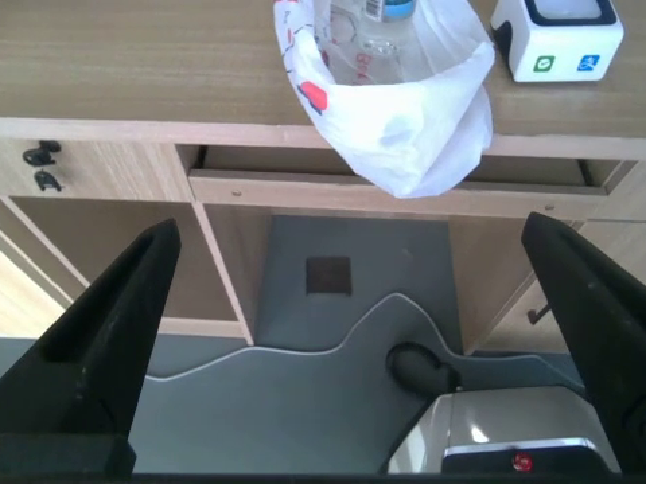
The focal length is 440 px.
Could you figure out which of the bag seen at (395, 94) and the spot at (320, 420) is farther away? The spot at (320, 420).
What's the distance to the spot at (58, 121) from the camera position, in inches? ~17.2 inches.
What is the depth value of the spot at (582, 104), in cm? ~46.4 centimeters.
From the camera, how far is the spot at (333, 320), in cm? ~108.1 centimeters.
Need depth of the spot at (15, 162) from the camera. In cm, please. ~50.9 centimeters.
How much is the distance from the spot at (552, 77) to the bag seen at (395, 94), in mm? ~235 millimeters.
